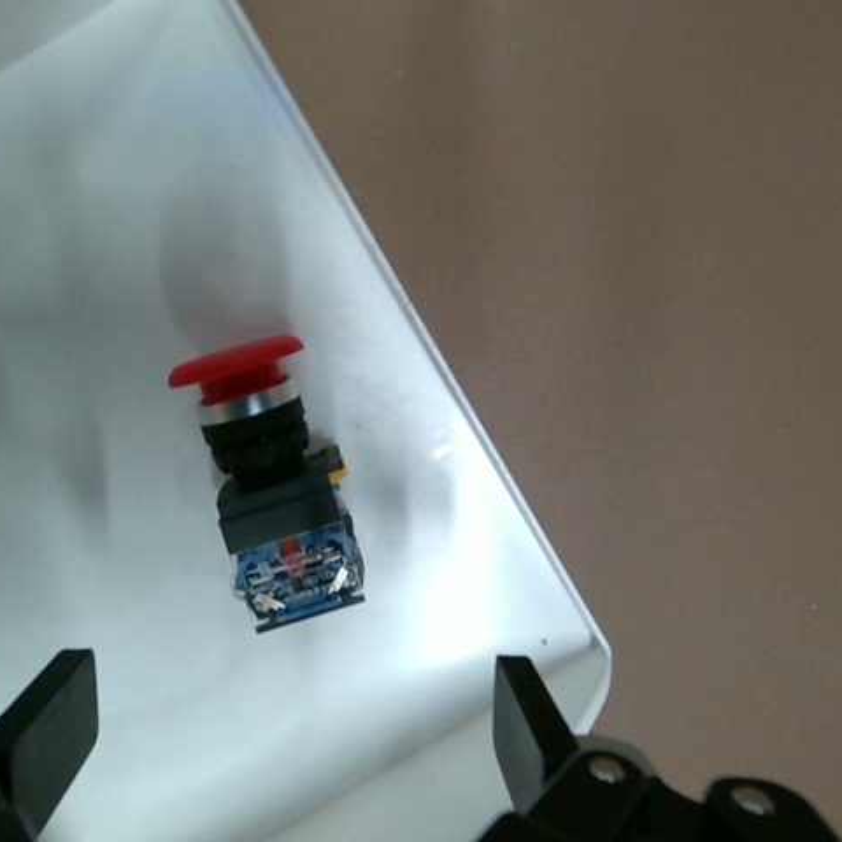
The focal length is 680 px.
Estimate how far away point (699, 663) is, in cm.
37.5
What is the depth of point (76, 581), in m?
0.21
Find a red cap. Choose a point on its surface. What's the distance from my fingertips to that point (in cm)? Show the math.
Where the fingertips would meet: at (301, 670), depth ≈ 16.4 cm
Red cap: at (246, 369), depth ≈ 17.9 cm
Forward = object depth − fingertip depth = 17.9 − 16.4 = 1.5 cm
Right of the fingertips ≈ -1.6 cm
Down from the fingertips ≈ -7.4 cm
Straight-line distance = √(forward² + right² + down²) = √(1.5² + (-1.6)² + (-7.4)²) = 7.7 cm
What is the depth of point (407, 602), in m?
0.22
